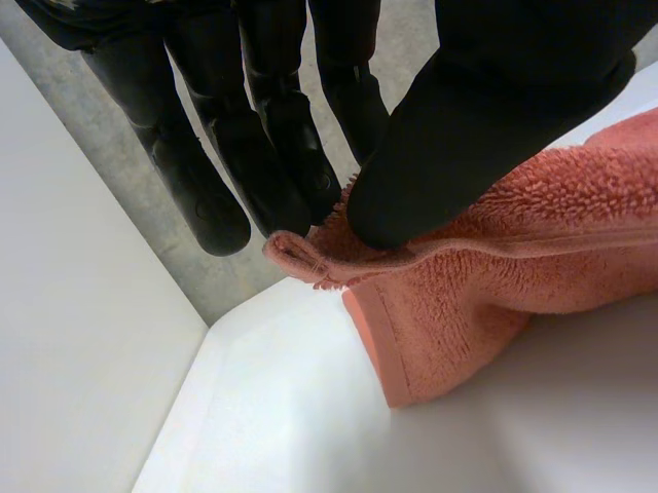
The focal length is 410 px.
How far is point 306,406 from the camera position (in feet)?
0.944

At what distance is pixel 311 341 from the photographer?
0.378 m

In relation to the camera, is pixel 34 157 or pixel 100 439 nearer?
pixel 100 439

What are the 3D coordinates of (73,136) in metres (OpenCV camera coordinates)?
(-0.375, -0.167, 0.585)

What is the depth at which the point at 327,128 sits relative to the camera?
2.015ft

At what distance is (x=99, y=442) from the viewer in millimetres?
325

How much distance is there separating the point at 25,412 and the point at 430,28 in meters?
0.656

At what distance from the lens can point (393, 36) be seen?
0.592 m

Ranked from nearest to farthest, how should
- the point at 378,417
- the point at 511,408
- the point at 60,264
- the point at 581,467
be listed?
the point at 581,467 < the point at 511,408 < the point at 378,417 < the point at 60,264

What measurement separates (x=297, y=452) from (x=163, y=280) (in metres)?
0.419

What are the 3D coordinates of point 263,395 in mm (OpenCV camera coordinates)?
(-55, 122, 337)

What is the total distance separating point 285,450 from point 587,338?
0.188 meters

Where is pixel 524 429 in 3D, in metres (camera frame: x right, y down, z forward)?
(0.086, 0.080, 0.177)

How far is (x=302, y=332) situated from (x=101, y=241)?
0.286 meters

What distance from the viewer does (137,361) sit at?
1.408 ft

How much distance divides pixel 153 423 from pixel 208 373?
0.258 feet

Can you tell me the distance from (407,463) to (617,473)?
87 millimetres

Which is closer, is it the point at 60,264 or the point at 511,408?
the point at 511,408

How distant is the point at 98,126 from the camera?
1.921ft

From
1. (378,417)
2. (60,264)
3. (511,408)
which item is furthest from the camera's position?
(60,264)

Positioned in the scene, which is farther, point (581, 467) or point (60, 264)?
point (60, 264)

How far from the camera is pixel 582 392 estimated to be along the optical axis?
0.586ft

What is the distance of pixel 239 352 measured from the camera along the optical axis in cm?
46.1
